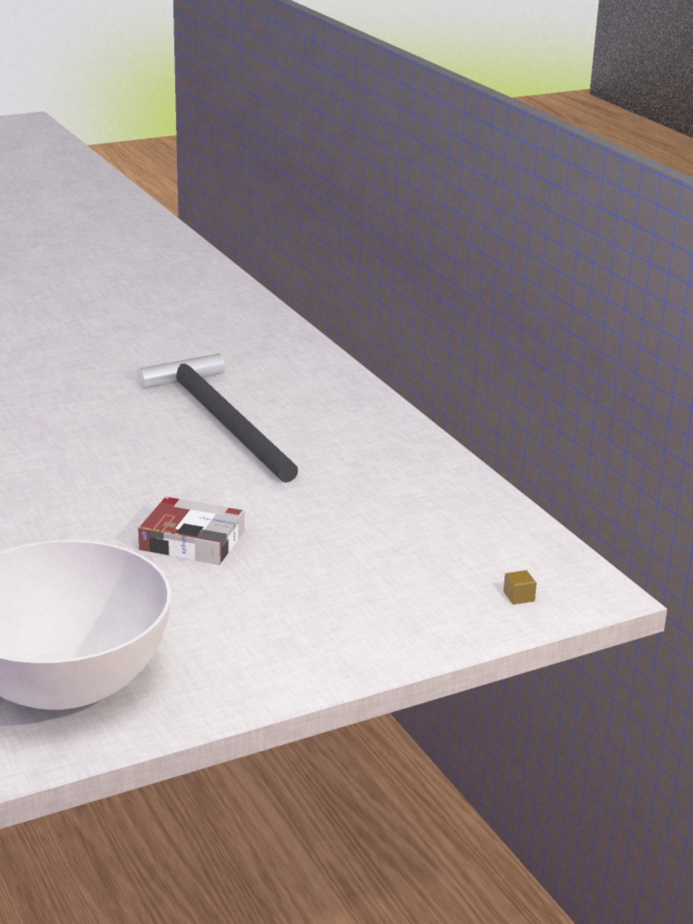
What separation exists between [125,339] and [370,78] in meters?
0.666

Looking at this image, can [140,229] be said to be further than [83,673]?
Yes

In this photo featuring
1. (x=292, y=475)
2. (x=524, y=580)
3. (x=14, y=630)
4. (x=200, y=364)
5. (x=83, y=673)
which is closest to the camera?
(x=83, y=673)

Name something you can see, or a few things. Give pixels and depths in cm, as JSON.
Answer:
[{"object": "bowl", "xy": [77, 621], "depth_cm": 145.7}, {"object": "box", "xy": [191, 530], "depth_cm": 159.6}]

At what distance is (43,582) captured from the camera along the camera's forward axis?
1457 millimetres

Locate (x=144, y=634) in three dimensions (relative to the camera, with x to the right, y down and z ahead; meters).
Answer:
(-0.172, 0.147, 1.319)

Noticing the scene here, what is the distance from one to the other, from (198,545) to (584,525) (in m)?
0.752

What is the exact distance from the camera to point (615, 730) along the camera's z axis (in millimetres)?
2190

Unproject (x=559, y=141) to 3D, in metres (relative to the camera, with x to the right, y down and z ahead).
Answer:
(0.279, -0.421, 2.036)

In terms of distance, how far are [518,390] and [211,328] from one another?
0.456 metres

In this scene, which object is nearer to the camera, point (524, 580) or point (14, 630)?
point (14, 630)

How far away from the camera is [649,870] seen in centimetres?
218.4

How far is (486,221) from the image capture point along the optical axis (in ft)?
7.327

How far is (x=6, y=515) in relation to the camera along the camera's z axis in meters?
1.665

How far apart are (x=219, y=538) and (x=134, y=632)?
18.4cm

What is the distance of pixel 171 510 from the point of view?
1.631m

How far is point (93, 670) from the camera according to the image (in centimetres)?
129.6

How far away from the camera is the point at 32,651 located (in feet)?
4.701
